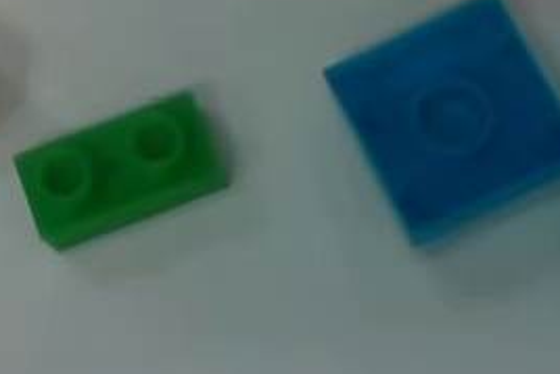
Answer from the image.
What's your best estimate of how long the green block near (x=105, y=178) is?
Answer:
3 centimeters.
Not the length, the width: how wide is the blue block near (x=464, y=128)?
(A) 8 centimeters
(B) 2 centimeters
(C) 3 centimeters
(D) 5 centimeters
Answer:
(C) 3 centimeters
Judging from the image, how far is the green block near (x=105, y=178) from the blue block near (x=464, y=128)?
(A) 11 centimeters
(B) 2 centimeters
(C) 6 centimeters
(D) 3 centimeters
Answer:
(C) 6 centimeters
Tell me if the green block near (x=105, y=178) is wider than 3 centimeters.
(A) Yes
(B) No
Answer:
(B) No
